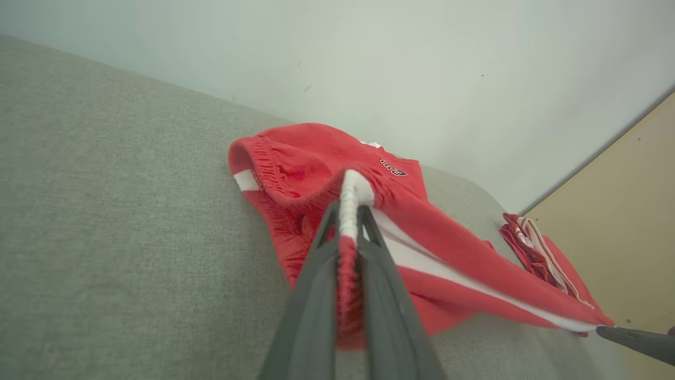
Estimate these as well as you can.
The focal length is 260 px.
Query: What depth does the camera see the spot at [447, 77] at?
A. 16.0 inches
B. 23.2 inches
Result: B.
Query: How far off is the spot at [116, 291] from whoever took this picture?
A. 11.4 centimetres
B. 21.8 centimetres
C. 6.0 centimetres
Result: A.
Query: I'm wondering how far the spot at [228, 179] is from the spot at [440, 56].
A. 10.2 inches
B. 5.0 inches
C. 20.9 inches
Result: C.
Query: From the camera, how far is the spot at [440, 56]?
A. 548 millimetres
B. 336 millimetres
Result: A.
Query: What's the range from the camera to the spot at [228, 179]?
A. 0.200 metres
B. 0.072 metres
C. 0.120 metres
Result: A.
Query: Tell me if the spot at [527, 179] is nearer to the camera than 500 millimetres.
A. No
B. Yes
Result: A.
